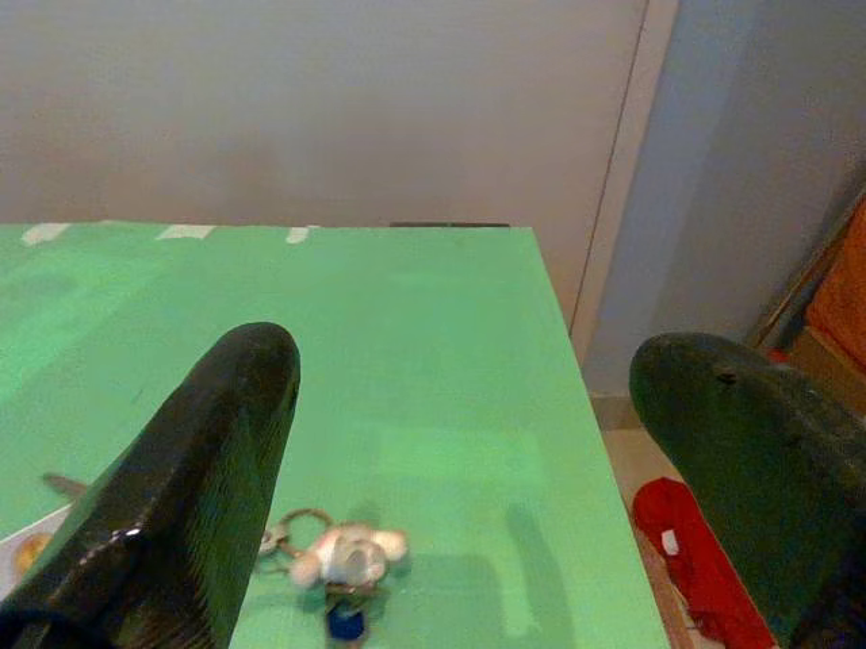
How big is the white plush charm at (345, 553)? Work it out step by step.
True span ≈ 4.9 cm
Edge pixels: (298, 556), (407, 551)
Span in the image = √((407 - 298)² + (556 - 551)²) = 109 px
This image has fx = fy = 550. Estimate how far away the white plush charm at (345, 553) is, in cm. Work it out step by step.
Depth = focal length × true span / span in the image = 550 × 4.9 / 109 = 24.7 cm
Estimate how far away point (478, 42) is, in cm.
64.0
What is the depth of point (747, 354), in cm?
8.1
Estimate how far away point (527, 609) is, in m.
0.23
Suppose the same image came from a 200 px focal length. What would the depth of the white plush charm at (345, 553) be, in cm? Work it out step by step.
Depth = focal length × true span / span in the image = 200 × 4.9 / 109 = 9.0 cm
